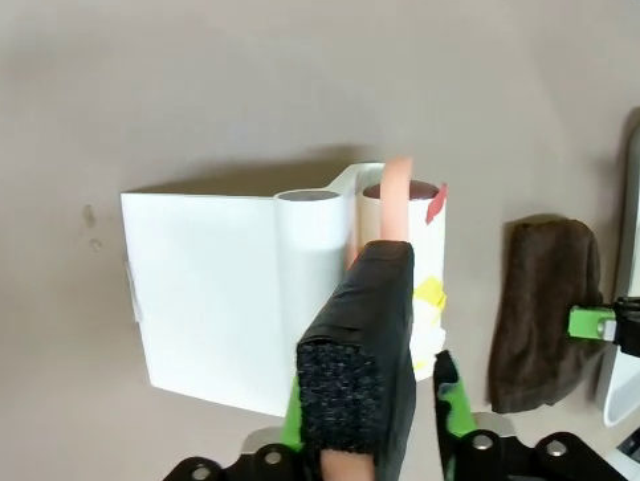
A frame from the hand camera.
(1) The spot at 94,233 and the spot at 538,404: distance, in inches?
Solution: About 15.1 in.
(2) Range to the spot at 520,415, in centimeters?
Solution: About 41.0 cm.
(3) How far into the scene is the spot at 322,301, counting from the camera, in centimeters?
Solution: About 17.4 cm.
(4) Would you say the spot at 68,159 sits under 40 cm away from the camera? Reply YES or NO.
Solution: YES.
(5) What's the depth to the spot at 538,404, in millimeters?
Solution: About 389 mm.
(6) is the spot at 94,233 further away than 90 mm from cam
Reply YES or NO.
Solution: YES.
